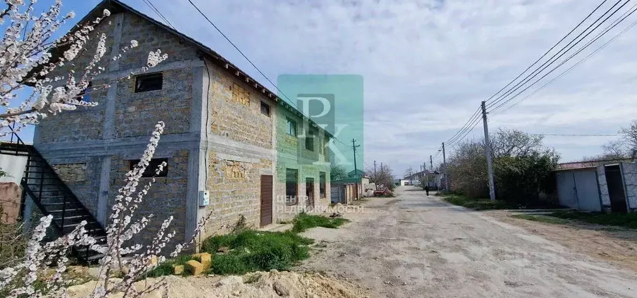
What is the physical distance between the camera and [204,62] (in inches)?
312

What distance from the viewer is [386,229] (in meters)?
11.4

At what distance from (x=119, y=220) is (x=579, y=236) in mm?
11622

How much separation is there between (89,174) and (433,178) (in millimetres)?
59017

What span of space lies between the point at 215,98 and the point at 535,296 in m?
8.01

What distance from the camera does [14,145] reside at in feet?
27.4

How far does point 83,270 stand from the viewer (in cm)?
588

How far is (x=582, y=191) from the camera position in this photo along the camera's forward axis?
15025mm

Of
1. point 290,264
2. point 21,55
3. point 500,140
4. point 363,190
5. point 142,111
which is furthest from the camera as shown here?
point 363,190

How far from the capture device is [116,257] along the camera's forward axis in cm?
232

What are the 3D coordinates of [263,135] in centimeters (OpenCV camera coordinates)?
(-203, -50, 1106)

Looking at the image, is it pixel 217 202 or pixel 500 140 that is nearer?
pixel 217 202

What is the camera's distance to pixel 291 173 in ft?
45.3

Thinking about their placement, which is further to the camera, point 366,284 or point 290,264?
point 290,264

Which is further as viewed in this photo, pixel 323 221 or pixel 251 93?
pixel 323 221

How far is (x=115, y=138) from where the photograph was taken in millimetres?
8197

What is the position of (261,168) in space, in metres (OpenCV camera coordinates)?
(-2.06, 0.72, 10.86)

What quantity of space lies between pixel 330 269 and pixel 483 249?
164 inches

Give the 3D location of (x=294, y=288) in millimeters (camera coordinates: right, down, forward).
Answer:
(-370, 2189, 4724)

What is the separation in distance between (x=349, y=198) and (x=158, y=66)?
22.9 m

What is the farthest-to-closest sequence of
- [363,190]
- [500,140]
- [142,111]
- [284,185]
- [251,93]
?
[363,190] > [500,140] > [284,185] > [251,93] > [142,111]

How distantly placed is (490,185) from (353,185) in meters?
14.4

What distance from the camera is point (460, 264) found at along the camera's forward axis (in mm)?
6338
